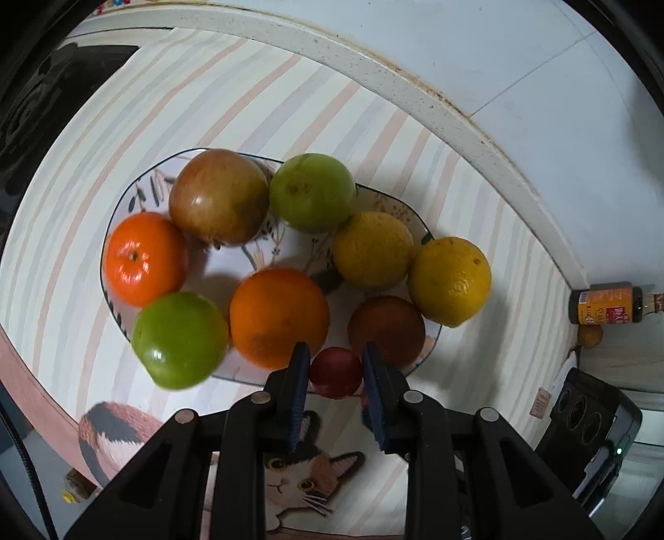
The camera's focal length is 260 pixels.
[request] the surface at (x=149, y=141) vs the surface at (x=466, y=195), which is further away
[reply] the surface at (x=466, y=195)
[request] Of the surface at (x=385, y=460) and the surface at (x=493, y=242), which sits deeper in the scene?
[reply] the surface at (x=493, y=242)
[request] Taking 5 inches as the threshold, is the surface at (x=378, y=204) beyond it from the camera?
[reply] yes
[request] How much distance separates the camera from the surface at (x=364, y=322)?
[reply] 6.3 inches
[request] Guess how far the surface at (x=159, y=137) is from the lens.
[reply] 6.6 inches
